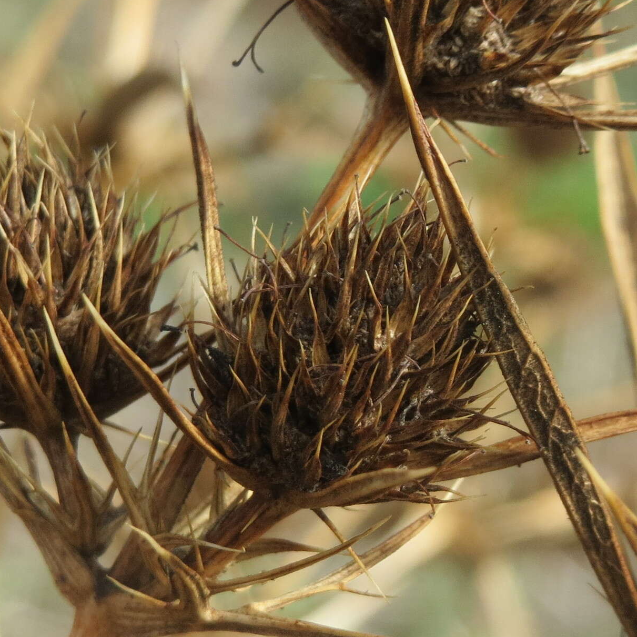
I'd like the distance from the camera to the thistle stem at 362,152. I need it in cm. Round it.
The range from the camera to the thistle stem at 362,152 is 8 cm.
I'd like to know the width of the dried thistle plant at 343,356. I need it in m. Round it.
The dried thistle plant at 343,356 is approximately 0.01 m in width.
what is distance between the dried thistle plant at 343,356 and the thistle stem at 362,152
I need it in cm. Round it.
The distance separating the dried thistle plant at 343,356 and the thistle stem at 362,152 is roughly 1 cm.
